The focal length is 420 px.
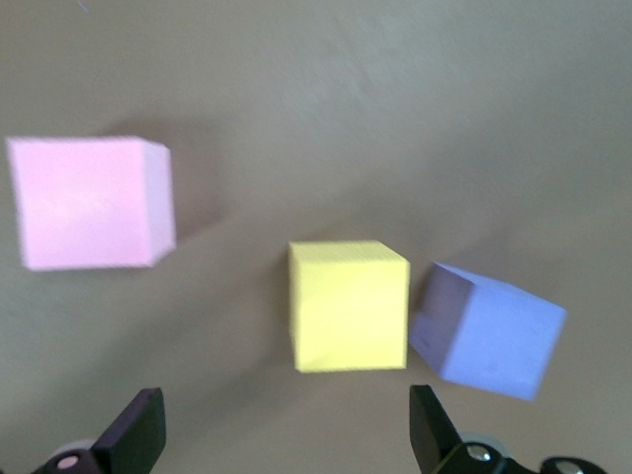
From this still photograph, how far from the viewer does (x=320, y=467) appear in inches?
11.90

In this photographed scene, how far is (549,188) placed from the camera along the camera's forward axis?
291 mm

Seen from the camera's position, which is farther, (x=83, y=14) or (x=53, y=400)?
(x=53, y=400)

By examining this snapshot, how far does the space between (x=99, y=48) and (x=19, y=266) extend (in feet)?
0.463

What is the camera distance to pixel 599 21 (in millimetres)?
276

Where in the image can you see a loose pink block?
(87, 201)

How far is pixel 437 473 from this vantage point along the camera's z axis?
96mm

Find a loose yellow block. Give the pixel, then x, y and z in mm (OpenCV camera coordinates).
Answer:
(347,302), at (17, 35, 221)

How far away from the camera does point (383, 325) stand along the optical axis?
226 mm

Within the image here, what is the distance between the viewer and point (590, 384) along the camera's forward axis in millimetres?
322

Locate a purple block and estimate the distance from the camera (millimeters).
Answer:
(488,327), 235 millimeters

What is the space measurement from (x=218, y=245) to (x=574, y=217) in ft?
0.824

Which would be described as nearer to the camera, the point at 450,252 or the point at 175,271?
the point at 175,271

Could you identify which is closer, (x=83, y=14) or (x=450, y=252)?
(x=83, y=14)

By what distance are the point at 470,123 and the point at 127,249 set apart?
22.4 cm

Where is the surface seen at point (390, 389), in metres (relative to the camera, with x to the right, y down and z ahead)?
(0.054, 0.111, 0.299)

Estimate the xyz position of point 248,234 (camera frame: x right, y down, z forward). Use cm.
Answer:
(-4.4, -0.2, 26.9)

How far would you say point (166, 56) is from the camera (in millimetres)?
246

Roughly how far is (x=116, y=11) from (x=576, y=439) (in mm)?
446

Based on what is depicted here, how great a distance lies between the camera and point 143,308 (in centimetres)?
26.8
